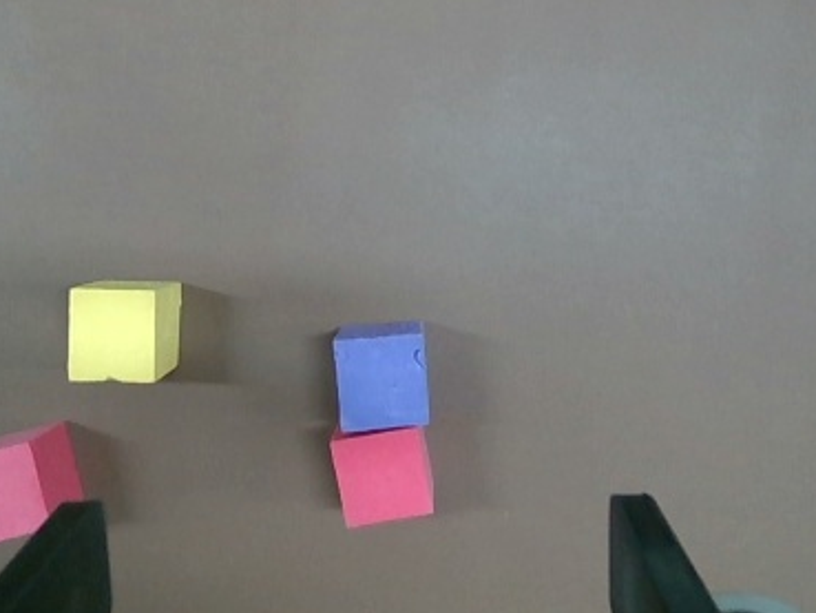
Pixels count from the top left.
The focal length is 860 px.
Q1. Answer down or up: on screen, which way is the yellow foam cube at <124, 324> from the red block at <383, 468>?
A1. up

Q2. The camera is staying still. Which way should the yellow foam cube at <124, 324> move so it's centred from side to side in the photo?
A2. right

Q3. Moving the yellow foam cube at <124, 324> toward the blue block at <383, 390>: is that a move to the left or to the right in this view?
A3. right

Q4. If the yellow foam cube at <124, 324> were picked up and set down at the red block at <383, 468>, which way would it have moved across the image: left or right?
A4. right

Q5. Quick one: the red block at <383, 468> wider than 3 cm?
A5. Yep

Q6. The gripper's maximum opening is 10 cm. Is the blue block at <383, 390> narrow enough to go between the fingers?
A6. Yep

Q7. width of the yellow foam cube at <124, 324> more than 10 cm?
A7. Nope

